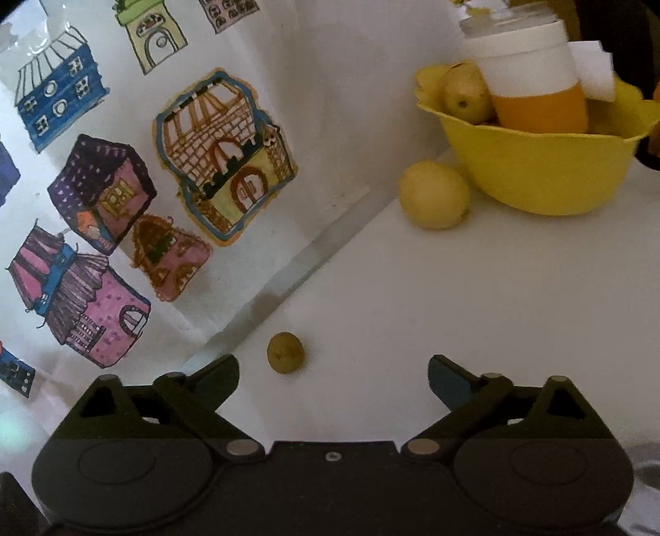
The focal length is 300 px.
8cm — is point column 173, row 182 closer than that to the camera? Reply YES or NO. NO.
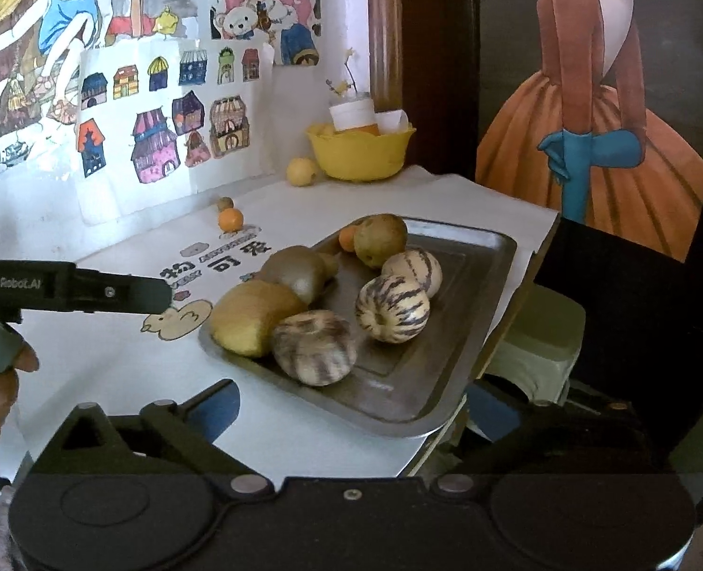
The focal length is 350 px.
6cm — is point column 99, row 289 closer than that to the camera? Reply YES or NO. NO.
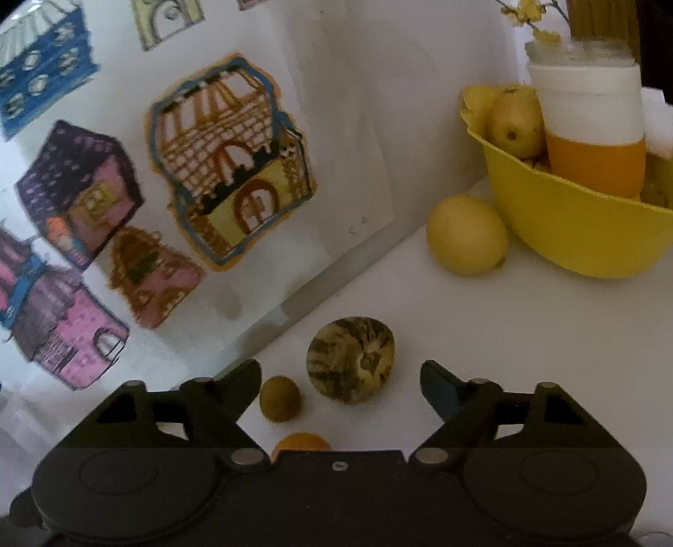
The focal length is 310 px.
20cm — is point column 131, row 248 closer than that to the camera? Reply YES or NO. YES.
